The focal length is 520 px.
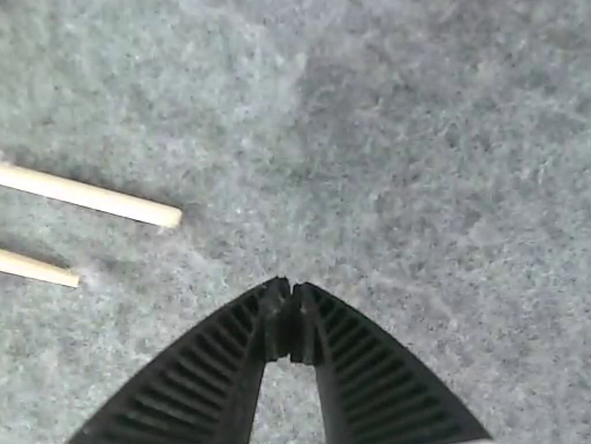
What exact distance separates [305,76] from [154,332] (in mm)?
84

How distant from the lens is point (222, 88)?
0.134m

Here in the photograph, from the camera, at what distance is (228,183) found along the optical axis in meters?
0.140

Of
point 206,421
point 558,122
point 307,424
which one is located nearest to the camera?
point 206,421

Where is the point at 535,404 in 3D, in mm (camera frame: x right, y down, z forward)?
(72, 54, 152)

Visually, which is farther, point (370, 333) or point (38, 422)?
point (38, 422)

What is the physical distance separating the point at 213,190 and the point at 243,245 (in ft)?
0.056

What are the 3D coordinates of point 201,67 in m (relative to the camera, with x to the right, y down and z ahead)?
(-0.024, -0.039, 0.133)

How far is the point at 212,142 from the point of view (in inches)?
5.42

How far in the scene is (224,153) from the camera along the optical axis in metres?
0.138

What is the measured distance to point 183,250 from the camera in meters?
0.147

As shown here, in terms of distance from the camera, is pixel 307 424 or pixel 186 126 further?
pixel 307 424

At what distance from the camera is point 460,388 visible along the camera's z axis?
15.2 centimetres

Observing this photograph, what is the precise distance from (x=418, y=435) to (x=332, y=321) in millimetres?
35

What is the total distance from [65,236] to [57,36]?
0.053 meters

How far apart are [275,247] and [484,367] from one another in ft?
0.231

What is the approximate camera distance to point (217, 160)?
13.9 centimetres

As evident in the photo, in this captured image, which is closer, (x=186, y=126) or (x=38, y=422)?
(x=186, y=126)

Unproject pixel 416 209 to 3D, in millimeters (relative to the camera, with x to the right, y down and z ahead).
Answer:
(33, -3, 138)

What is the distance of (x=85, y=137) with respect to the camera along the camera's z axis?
0.460 feet

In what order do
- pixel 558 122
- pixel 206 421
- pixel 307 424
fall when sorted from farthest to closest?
pixel 307 424
pixel 558 122
pixel 206 421

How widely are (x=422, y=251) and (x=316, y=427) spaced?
0.063 meters

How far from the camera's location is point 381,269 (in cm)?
14.3
